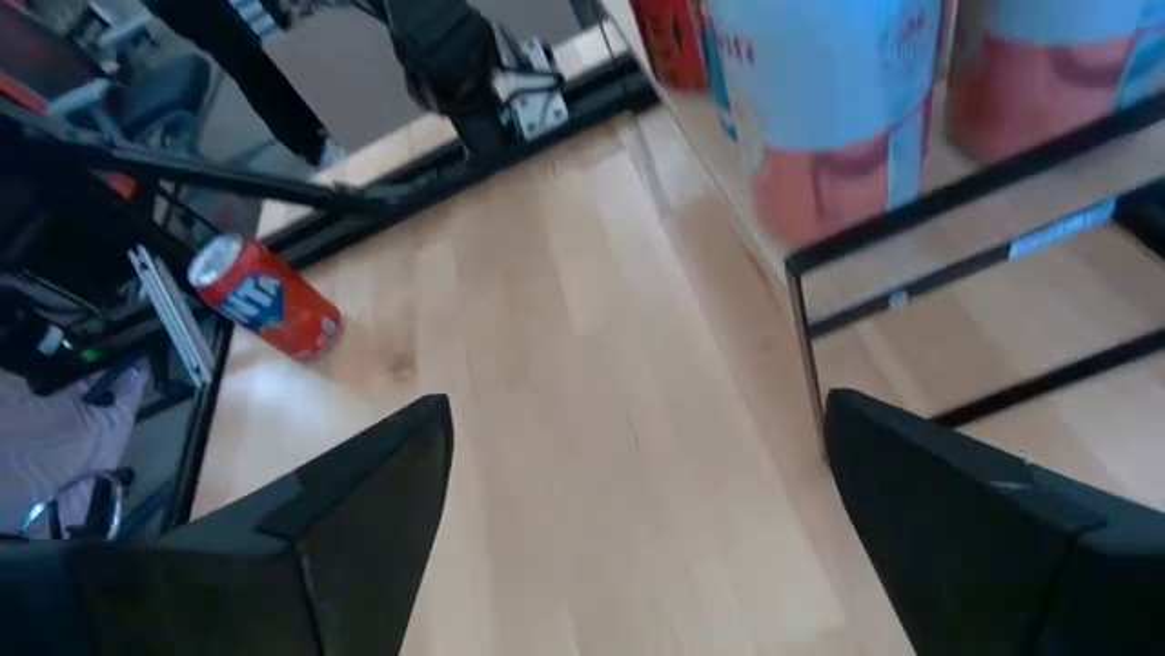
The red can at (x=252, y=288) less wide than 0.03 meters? no
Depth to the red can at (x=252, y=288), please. about 488 millimeters
